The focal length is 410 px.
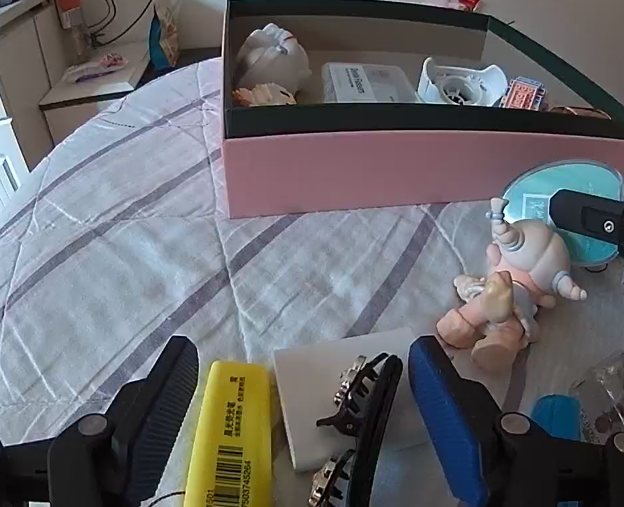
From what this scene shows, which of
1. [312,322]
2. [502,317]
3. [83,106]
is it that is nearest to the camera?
[502,317]

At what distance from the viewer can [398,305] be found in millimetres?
168

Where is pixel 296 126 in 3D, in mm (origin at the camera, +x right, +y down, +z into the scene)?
(-7, -56, 173)

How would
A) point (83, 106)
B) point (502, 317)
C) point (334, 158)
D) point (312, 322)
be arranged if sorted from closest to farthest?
point (502, 317) → point (312, 322) → point (334, 158) → point (83, 106)

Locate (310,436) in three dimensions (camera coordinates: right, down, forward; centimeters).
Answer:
(0.0, 5.7, 11.9)

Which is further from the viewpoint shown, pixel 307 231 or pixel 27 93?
pixel 27 93

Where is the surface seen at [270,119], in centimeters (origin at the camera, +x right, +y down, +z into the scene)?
(-1.8, -5.8, 16.9)

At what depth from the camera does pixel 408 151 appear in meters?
0.19

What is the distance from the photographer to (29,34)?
77.9cm

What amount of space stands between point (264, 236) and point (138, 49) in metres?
1.19

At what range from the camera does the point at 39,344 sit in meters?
0.14

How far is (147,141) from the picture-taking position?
24.2cm

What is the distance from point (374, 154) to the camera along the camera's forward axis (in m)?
0.19

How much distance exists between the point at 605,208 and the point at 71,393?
230mm

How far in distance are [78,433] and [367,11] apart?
400 millimetres

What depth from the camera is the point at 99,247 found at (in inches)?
6.95

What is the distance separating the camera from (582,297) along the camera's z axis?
14.1 centimetres

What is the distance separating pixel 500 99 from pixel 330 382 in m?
0.19

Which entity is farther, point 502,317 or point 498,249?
point 498,249

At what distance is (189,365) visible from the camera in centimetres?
10.4

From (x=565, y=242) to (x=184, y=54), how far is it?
1.31 metres

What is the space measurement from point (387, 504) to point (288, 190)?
0.471 feet

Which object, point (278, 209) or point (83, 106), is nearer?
point (278, 209)
